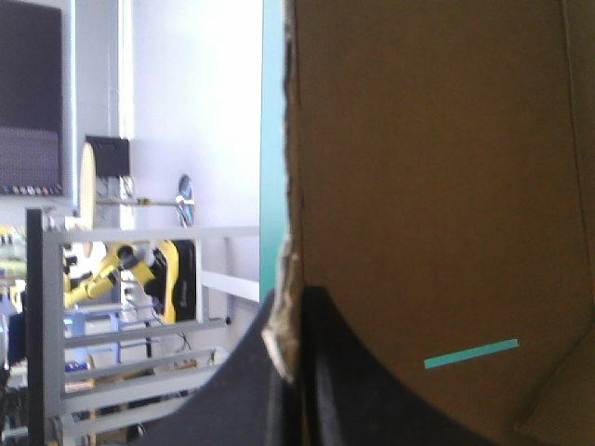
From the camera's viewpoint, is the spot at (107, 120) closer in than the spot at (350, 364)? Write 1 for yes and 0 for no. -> 0
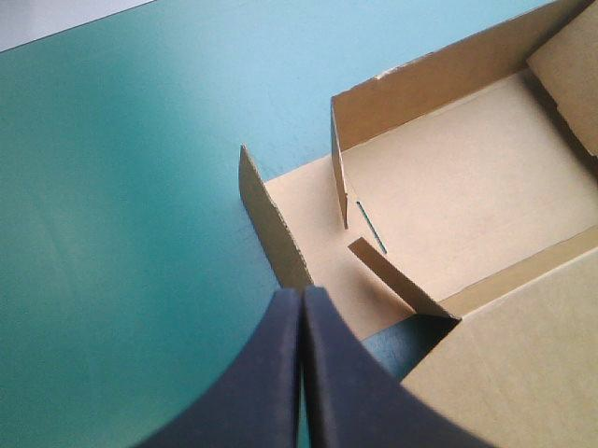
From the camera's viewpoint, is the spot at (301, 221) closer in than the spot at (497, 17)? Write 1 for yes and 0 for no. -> 1
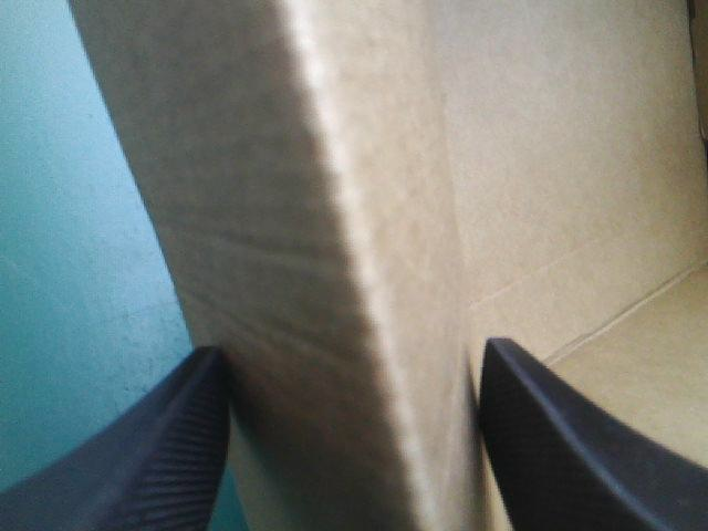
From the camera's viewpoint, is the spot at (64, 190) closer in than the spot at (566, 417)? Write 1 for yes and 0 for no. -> 0
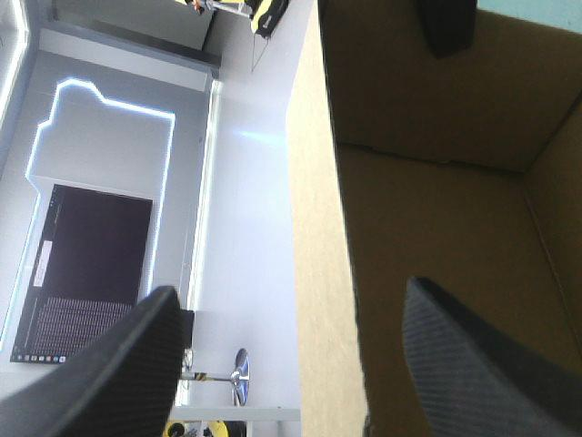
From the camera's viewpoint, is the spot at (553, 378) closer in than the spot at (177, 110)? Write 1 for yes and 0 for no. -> 1
